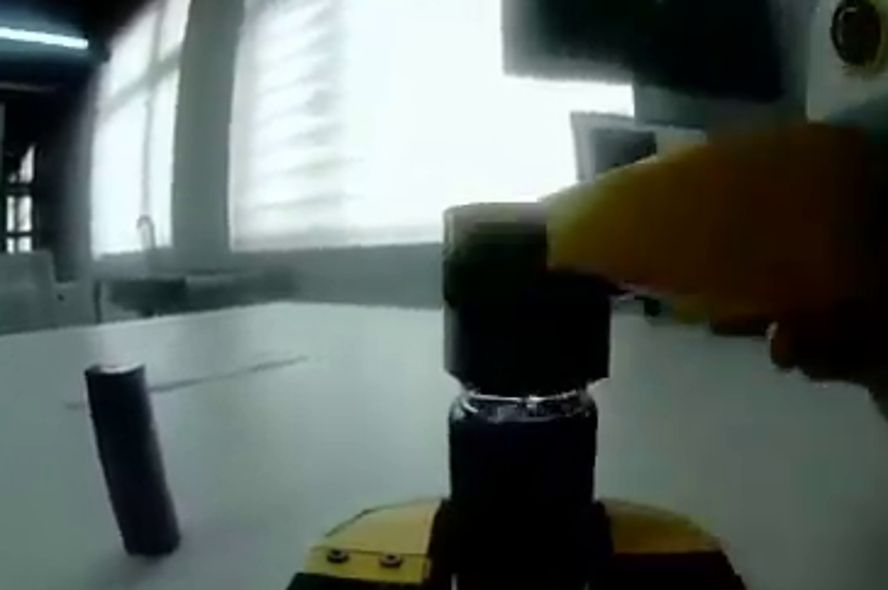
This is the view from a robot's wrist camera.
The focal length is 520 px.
Question: How far away from the viewer does the dark slim tube at <118, 386> sit? Answer in centimeters.
Answer: 15.5

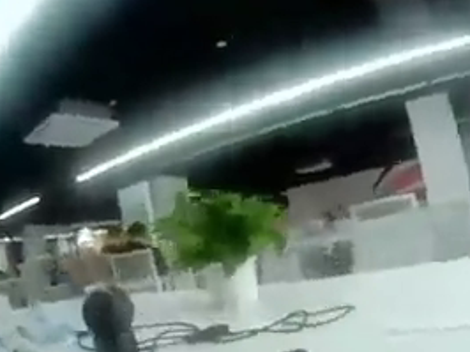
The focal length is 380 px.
Question: How far away from the viewer does the plant at <214, 227> sit? Answer in centimeters.
Answer: 91.6

